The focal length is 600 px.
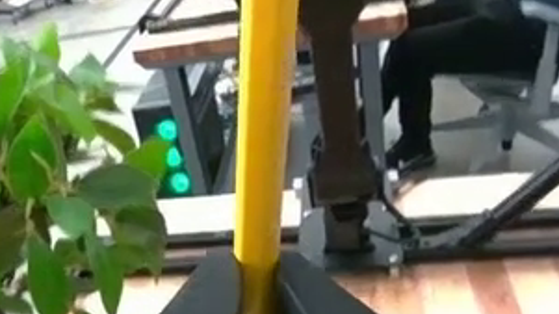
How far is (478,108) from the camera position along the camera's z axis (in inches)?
107.37

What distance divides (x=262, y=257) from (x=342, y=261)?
26.00 inches

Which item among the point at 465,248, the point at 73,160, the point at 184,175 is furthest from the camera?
the point at 184,175

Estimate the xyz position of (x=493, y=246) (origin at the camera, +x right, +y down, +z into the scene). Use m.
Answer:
(0.250, 0.106, 0.742)

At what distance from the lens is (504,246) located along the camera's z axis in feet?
2.43

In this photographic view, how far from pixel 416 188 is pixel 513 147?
1836 millimetres

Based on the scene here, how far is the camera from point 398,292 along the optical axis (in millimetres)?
712

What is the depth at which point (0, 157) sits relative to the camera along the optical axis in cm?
22.3

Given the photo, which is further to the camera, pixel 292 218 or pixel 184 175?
pixel 184 175

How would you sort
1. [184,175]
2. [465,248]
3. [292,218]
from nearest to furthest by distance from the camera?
[465,248] → [292,218] → [184,175]

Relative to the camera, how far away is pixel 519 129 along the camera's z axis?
2566 mm

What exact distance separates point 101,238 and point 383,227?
55.1 cm

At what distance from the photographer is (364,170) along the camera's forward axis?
0.70 meters

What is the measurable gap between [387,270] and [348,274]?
0.05 meters

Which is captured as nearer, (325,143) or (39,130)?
(39,130)

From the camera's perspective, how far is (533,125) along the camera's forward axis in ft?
8.29

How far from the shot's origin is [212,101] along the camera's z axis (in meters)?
2.23

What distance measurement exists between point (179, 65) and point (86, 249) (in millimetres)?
1538

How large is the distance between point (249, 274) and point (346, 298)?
0.02m

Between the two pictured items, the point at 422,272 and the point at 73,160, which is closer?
the point at 73,160

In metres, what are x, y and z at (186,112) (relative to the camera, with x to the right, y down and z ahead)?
(-0.288, -0.136, 1.833)

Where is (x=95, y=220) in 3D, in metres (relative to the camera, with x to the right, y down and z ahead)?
(-0.078, 0.027, 0.248)

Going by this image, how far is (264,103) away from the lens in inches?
3.39
